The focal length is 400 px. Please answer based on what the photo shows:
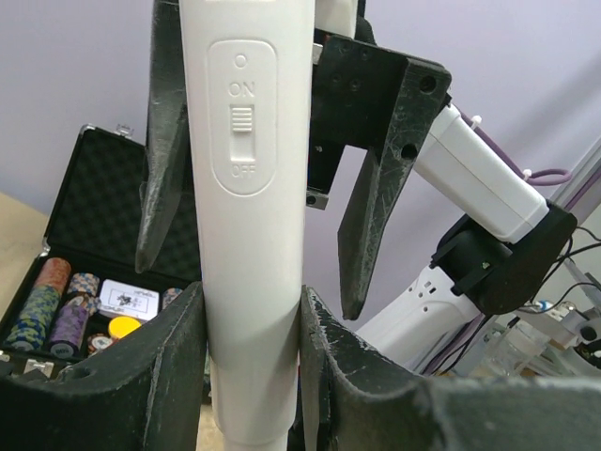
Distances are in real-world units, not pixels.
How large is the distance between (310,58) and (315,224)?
64.2 centimetres

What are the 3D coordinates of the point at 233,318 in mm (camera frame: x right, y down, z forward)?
(-18, 25, 108)

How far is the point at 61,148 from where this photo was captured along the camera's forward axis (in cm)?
71.7

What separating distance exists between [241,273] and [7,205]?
792mm

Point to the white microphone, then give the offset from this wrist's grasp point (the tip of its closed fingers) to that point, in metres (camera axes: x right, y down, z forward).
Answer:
(251,235), offset (0.004, -0.023, -0.037)

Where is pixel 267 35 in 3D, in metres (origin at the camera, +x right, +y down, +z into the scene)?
(-0.008, -0.044, 0.094)

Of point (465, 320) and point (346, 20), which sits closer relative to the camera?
point (346, 20)

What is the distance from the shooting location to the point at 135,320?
593 millimetres

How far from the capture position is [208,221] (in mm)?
111

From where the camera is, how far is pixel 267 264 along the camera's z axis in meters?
0.114

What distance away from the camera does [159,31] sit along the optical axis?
0.580 feet

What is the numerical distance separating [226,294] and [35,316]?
1.618 feet

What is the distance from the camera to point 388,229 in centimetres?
73.7

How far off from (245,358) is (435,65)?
0.158 metres

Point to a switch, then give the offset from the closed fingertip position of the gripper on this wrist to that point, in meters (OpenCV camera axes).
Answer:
(243, 117), offset (0.003, -0.052, -0.048)

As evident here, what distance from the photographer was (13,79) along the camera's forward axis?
0.677 metres

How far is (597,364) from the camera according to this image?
1.283 meters

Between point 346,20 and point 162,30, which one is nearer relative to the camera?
point 162,30

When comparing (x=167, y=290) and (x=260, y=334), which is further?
(x=167, y=290)

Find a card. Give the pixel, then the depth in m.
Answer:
[128, 299], 0.622 m
